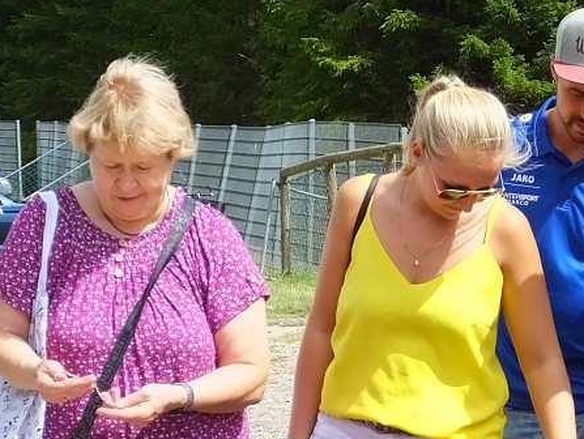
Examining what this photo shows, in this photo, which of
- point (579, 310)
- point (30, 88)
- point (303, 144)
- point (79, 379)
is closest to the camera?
point (79, 379)

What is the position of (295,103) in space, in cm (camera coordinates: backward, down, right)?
(-2679, -204, 7)

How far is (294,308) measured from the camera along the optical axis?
13.1m

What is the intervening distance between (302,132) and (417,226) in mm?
16822

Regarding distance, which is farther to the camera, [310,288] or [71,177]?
[71,177]

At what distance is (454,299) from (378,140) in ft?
51.1

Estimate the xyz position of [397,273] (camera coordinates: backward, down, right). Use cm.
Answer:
(-322, 12, 23)

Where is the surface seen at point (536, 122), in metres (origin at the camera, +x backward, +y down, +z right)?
(-3.75, -0.24, 0.61)

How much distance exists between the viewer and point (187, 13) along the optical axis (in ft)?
110

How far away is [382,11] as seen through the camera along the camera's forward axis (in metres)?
24.7

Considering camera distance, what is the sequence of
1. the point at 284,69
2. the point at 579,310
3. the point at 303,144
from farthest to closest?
1. the point at 284,69
2. the point at 303,144
3. the point at 579,310

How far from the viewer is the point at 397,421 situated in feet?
10.3

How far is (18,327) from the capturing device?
3147mm

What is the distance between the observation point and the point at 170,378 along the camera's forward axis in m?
3.12

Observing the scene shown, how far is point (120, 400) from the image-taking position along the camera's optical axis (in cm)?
297

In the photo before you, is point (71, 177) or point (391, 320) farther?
point (71, 177)

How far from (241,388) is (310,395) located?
1.10 feet

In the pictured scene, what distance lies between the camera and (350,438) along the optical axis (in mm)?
3233

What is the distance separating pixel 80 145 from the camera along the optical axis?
10.2 ft

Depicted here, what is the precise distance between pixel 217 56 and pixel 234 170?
11.3 meters

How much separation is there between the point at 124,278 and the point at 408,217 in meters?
0.63

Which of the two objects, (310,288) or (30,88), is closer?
(310,288)

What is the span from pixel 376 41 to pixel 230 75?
8.30 meters
